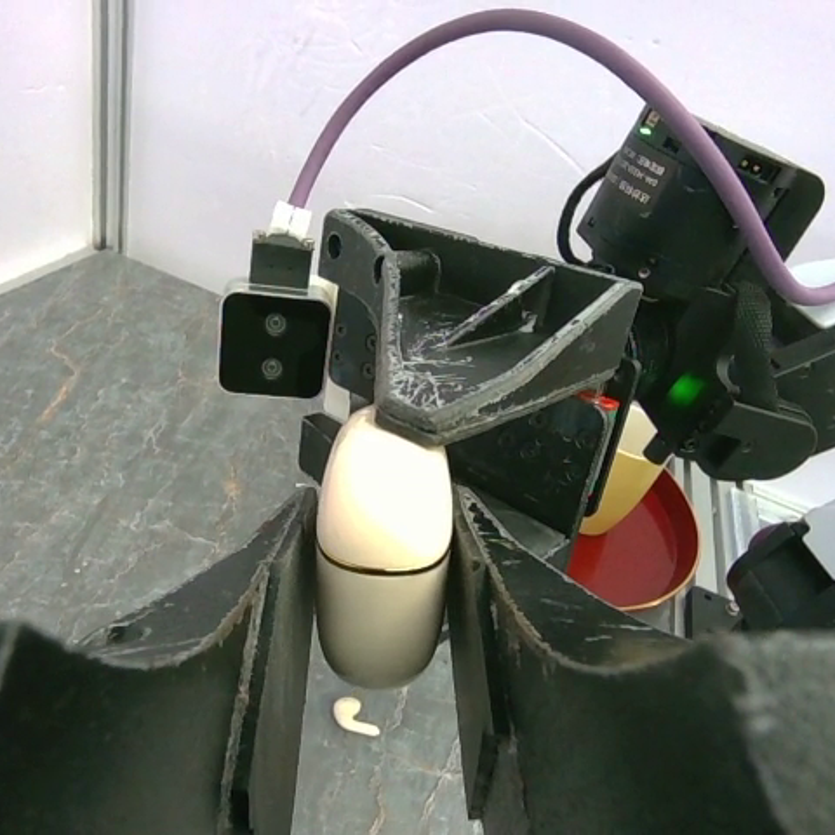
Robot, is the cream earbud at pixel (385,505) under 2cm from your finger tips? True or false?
false

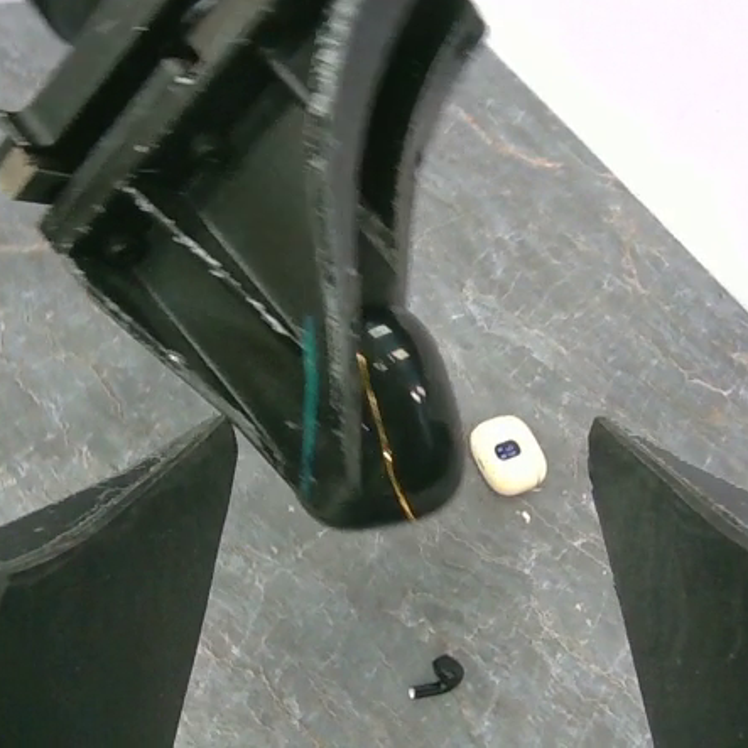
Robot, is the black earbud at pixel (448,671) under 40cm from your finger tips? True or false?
true

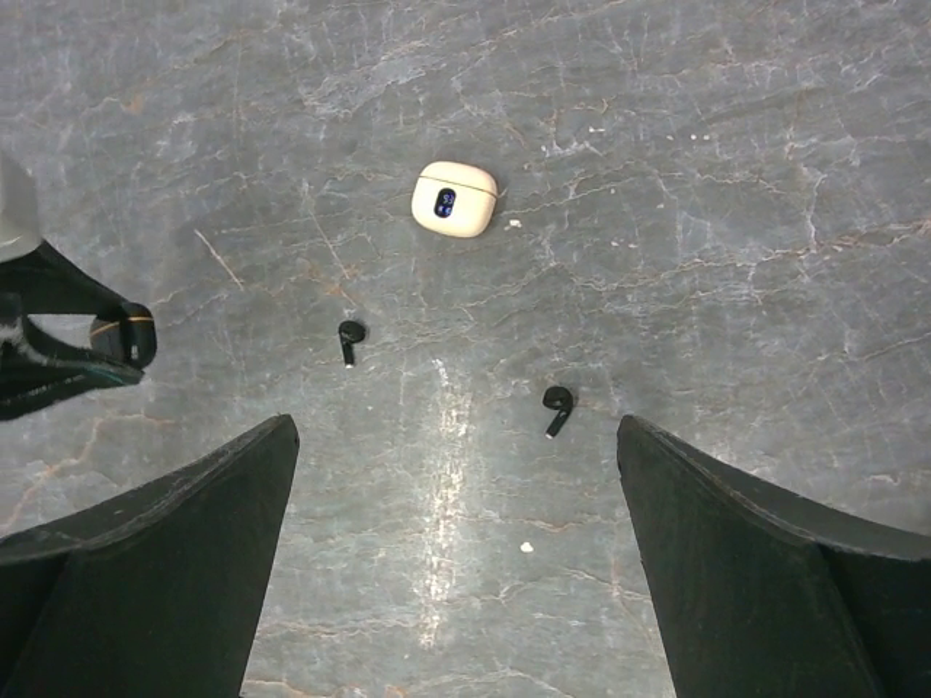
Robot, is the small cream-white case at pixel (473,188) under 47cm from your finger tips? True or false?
true

